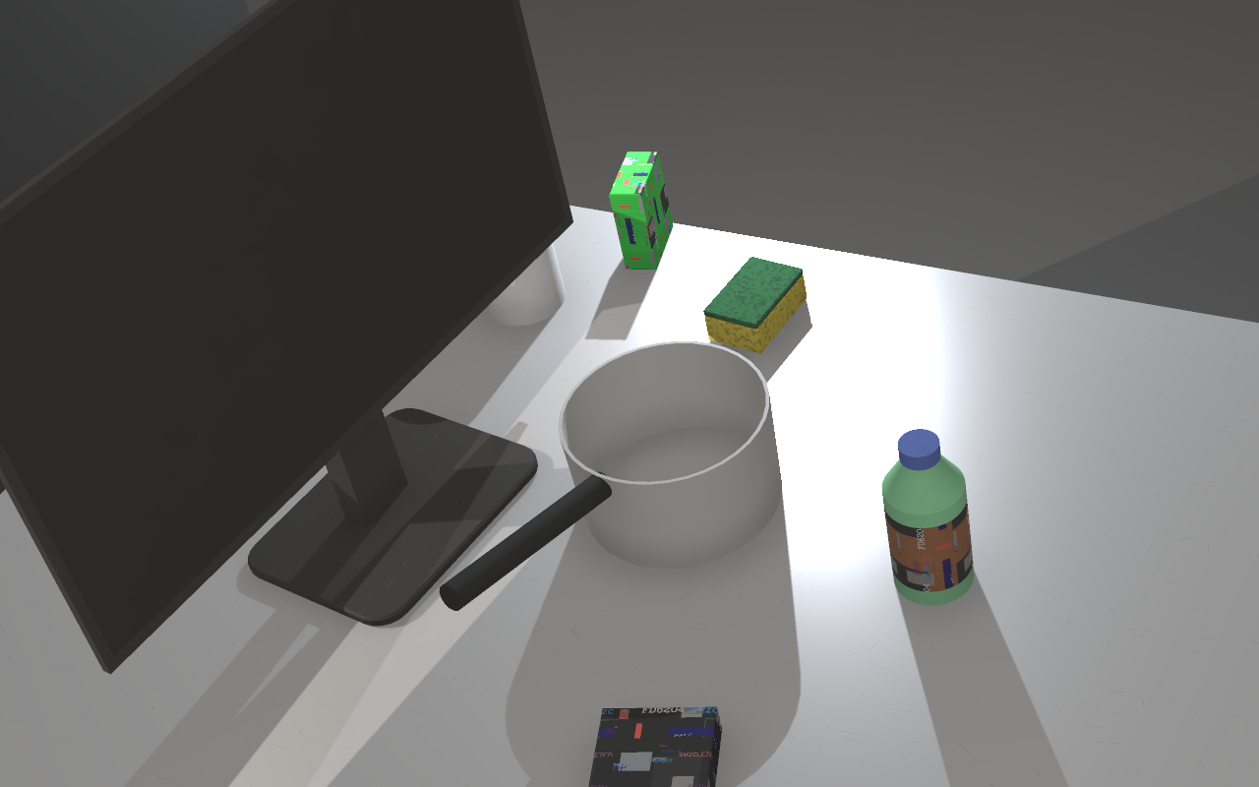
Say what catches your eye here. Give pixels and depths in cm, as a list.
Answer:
- pot (650, 440): 164.8 cm
- box (641, 211): 179.2 cm

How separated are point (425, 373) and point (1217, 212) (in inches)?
55.64

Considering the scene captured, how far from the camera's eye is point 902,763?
4.429 feet

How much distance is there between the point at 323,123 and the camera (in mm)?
1439

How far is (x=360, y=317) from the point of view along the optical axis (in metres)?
1.531

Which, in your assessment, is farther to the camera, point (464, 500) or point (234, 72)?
point (464, 500)

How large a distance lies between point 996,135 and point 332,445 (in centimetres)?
169.6

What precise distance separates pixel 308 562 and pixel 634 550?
27.9 centimetres

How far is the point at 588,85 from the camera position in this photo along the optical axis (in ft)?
10.837

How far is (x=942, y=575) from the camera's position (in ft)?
4.708

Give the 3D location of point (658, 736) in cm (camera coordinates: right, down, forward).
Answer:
(2.1, 24.3, 137.4)

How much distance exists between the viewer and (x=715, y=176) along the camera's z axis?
3.027 meters

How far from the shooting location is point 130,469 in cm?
137.1

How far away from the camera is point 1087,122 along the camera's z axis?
2956 mm

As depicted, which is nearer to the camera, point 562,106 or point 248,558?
point 248,558

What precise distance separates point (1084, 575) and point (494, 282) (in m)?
0.554

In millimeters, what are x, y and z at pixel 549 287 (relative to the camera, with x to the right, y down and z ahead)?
(-74, -98, 1796)

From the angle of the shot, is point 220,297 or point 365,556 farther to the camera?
point 365,556
